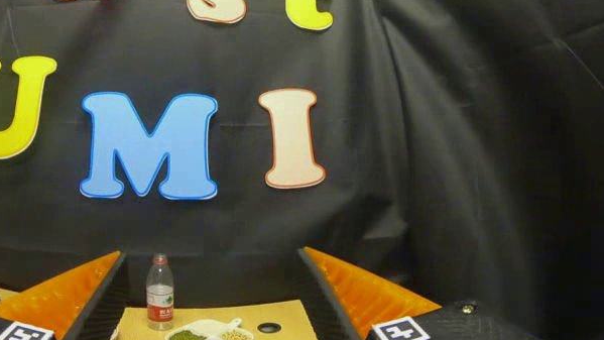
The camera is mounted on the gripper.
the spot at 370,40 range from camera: 96 cm
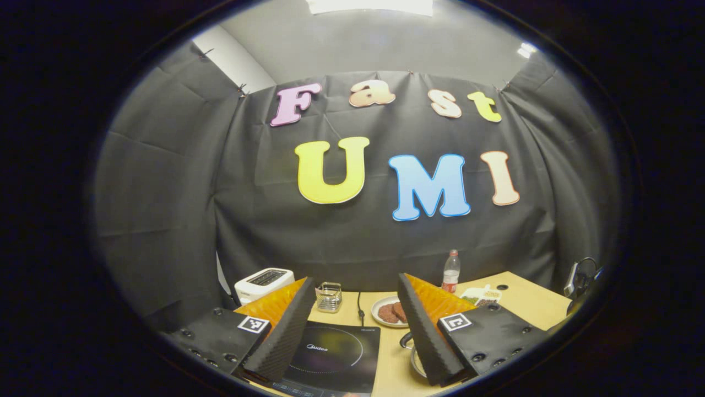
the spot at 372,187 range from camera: 73 cm
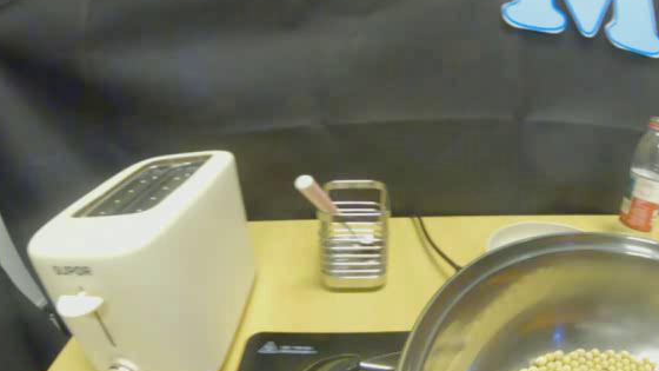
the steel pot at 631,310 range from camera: 19 cm
